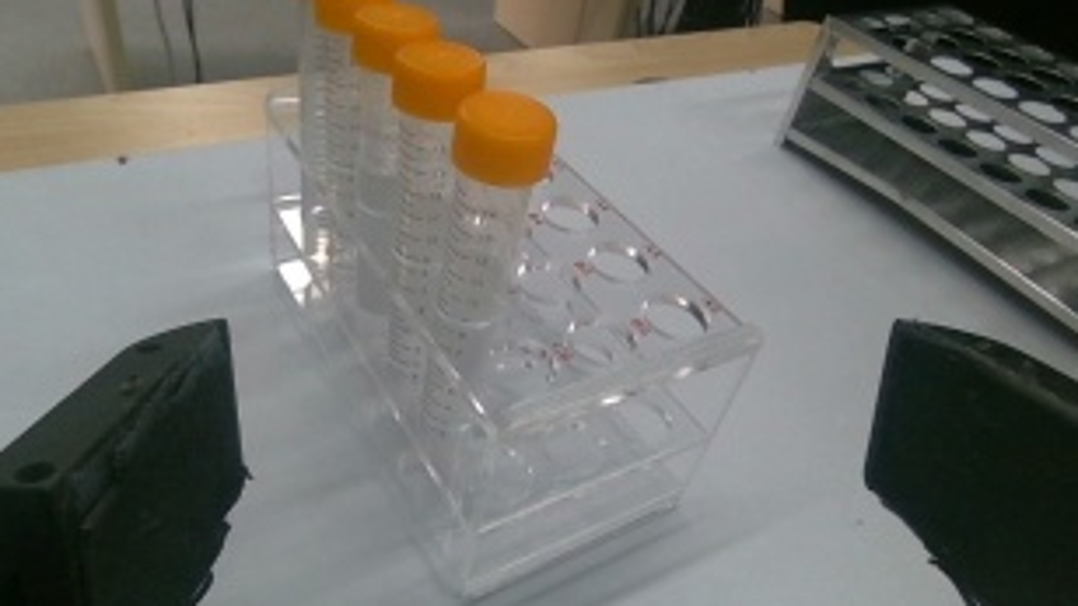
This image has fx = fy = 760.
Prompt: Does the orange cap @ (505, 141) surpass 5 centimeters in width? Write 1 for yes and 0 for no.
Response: 0

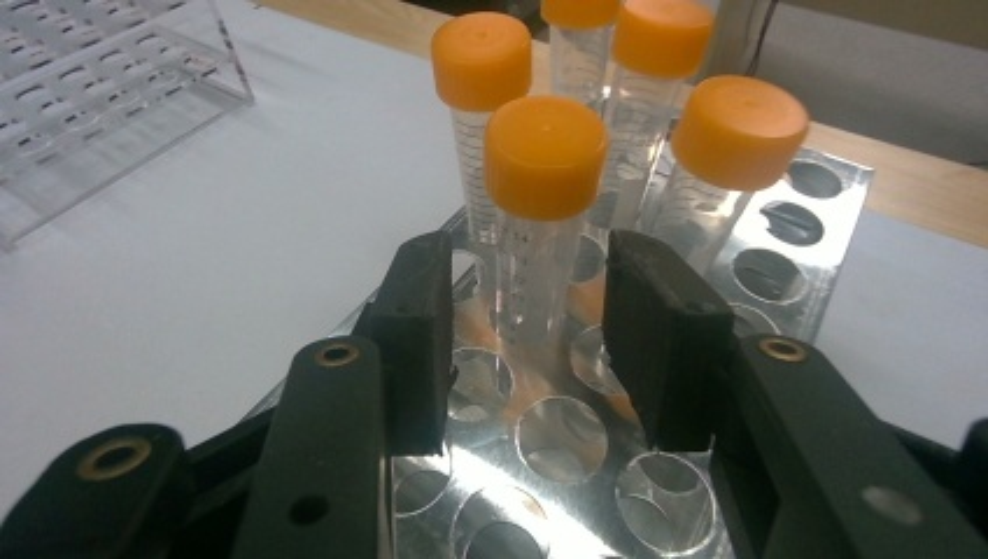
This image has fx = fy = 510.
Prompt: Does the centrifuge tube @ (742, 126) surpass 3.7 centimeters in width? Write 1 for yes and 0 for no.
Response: 0

